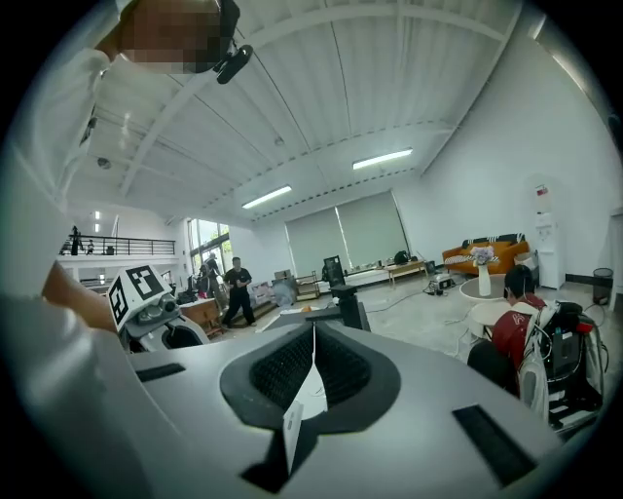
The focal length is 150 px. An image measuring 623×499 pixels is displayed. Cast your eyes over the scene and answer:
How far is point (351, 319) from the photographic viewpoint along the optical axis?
0.345 meters

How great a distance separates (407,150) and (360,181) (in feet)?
6.026

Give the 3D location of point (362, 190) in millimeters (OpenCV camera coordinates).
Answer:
(1483, -1775, 4138)

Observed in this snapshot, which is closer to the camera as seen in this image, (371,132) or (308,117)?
(308,117)

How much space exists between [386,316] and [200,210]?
15.142ft

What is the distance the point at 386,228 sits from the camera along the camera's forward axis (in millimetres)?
4101

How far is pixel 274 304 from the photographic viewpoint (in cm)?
440.4

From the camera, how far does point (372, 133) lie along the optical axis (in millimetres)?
2062

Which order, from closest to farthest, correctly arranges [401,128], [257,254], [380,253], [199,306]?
[401,128], [199,306], [380,253], [257,254]

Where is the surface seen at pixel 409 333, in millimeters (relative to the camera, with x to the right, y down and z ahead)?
(1102, 970, 1378)

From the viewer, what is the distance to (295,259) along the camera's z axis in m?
4.884

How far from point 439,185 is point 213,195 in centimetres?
550.6

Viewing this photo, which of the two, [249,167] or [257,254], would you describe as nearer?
[249,167]

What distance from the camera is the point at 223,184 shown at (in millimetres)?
2616

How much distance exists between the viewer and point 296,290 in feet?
15.024

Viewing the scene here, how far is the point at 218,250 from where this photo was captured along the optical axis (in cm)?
582.5

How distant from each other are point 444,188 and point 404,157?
1.266 meters

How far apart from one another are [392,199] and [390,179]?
591mm

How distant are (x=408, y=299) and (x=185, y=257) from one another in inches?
365.72

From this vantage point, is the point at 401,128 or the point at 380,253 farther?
the point at 380,253

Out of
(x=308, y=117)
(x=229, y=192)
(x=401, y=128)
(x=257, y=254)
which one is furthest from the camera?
(x=257, y=254)

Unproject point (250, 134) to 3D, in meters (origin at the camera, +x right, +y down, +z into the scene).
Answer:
(-0.892, -1.628, 1.689)

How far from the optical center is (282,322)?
0.717 meters
